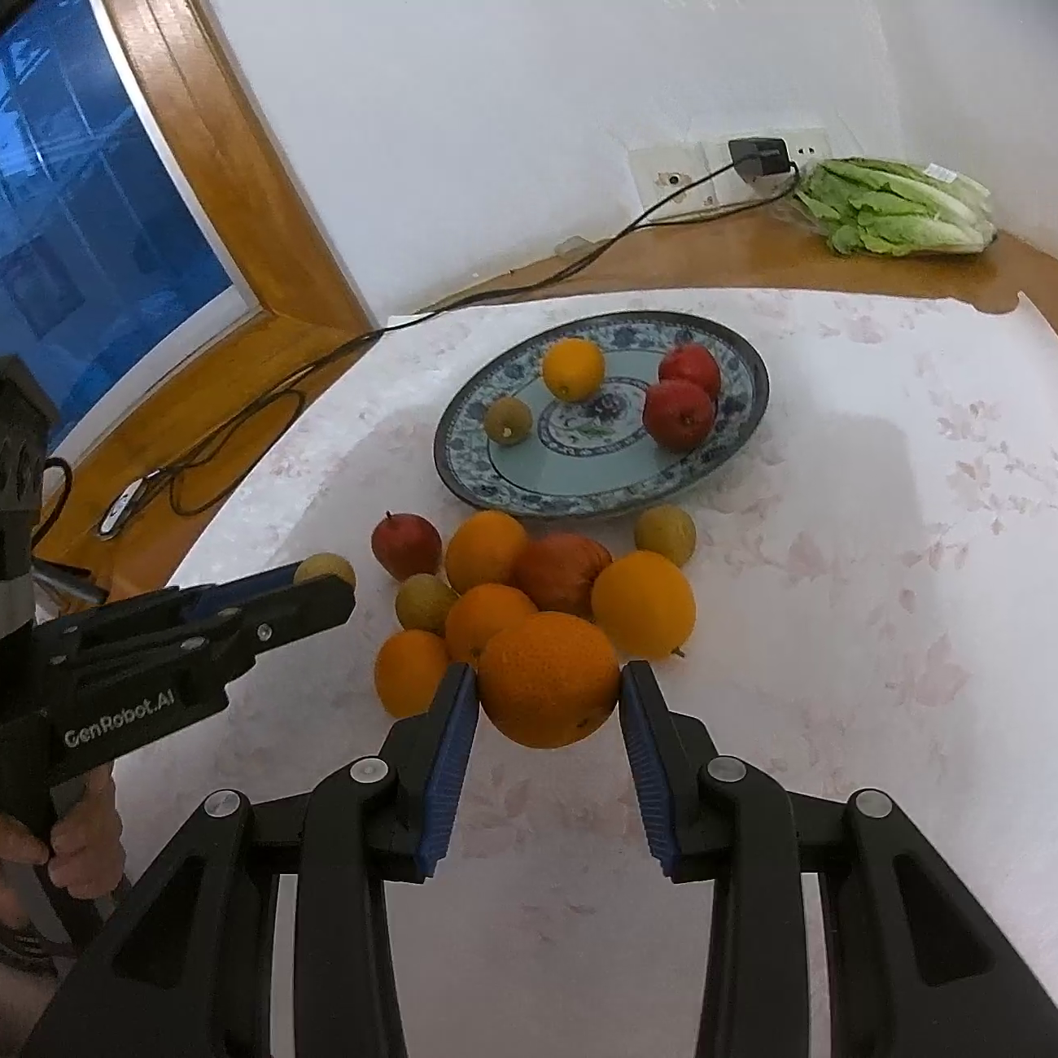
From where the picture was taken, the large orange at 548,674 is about 4.3 inches away.
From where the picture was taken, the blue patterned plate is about 9.3 inches away.
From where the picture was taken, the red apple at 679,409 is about 8.0 inches away.
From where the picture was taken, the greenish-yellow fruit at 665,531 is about 7.1 inches away.
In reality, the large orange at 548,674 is 1.3 inches wide.
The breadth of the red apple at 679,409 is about 1.2 inches.
